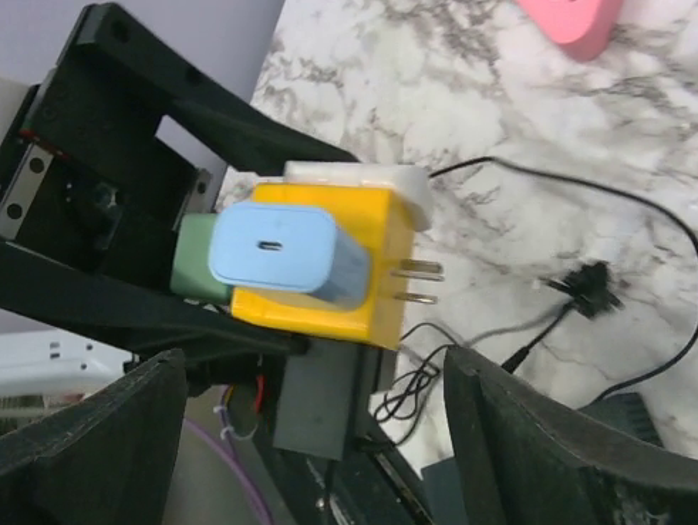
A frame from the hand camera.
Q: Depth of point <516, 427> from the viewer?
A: 3.5in.
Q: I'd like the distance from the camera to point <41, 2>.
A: 24.0in.
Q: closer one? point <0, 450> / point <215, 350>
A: Point <0, 450>.
